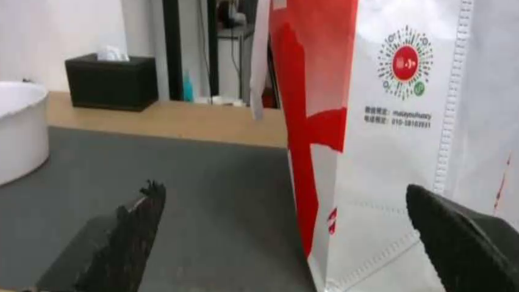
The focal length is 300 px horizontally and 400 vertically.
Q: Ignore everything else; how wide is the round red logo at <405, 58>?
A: 22mm
